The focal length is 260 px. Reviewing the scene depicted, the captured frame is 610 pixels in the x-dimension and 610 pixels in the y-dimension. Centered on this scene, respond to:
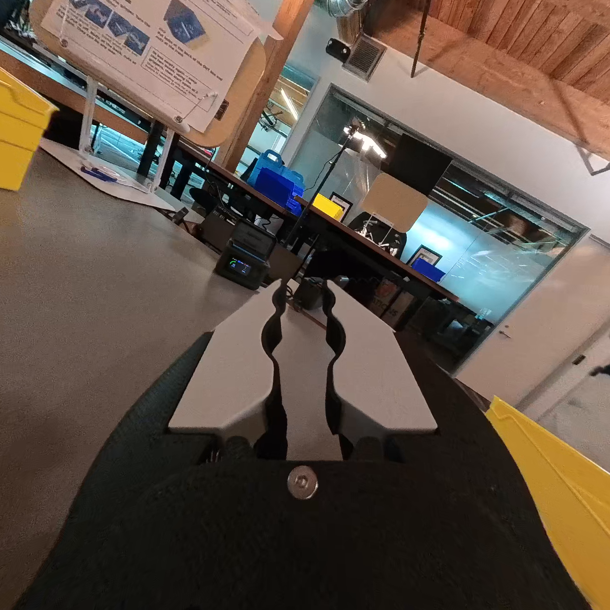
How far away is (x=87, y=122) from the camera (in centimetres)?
49.7

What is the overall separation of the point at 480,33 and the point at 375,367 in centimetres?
453.9

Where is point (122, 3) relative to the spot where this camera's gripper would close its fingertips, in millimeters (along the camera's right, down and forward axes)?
(-310, -498, 280)

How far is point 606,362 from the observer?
3209 millimetres

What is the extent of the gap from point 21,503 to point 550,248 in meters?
4.56

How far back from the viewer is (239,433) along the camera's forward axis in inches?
2.60

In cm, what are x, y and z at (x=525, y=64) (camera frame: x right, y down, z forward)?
(245.9, -269.4, 286.1)

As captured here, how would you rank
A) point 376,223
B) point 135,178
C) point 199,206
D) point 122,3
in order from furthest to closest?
point 199,206 > point 376,223 > point 135,178 > point 122,3

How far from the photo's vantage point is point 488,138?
312.8cm

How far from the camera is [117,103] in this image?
5.883ft

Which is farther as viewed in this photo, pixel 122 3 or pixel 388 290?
pixel 388 290

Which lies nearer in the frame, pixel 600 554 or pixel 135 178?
pixel 600 554

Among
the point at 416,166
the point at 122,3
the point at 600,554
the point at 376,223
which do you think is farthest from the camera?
the point at 376,223

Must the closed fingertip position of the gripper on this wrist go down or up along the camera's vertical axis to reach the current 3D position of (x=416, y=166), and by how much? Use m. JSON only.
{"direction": "up", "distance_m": 0.743}

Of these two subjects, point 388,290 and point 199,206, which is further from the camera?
point 388,290

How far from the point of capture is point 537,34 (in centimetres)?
253.8

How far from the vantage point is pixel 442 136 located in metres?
3.24

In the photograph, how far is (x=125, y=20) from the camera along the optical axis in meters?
0.44

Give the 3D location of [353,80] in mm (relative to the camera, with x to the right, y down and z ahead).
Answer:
(639, -2963, 3374)

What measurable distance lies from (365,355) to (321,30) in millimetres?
4877

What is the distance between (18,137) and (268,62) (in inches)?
118.32

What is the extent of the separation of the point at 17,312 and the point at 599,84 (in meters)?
4.62

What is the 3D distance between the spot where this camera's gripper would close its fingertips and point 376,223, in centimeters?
193.3

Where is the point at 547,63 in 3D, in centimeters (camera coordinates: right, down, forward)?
(258.3, -257.3, 272.8)

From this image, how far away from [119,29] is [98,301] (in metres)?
0.54

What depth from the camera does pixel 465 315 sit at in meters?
3.62

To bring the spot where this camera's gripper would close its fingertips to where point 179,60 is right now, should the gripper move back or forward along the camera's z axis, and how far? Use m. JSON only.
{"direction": "forward", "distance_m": 0.310}
